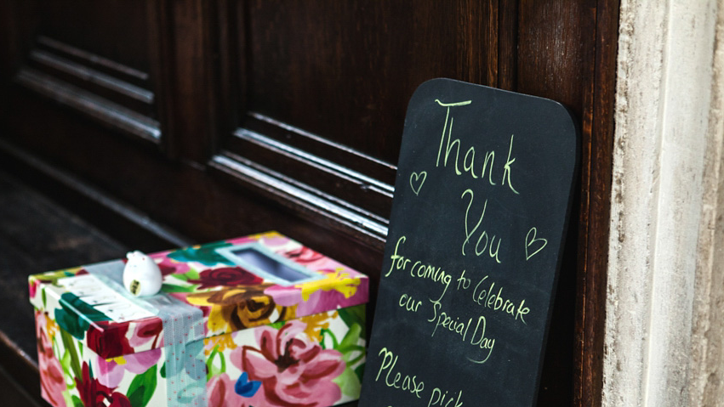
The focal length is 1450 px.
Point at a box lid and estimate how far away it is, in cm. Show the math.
Location: (200, 291)
Endpoints: (37, 308), (363, 275)
Size in pixels = √((363 − 37)² + (308 − 275)²) = 328 px
Actual size ≈ 33.2 cm
Depth = focal length × actual size ÷ size in pixels = 1450 × 33.2 ÷ 328 = 146.8 cm
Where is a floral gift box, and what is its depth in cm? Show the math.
Location: (200, 341)
Endpoints: (39, 364), (363, 319)
Size in pixels = √((363 − 39)² + (364 − 319)²) = 327 px
Actual size ≈ 32.8 cm
Depth = focal length × actual size ÷ size in pixels = 1450 × 32.8 ÷ 327 = 145.4 cm
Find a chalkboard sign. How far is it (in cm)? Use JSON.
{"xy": [468, 296], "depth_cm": 132.2}
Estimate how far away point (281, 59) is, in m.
1.678
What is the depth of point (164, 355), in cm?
139.8
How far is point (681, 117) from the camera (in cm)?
120.6
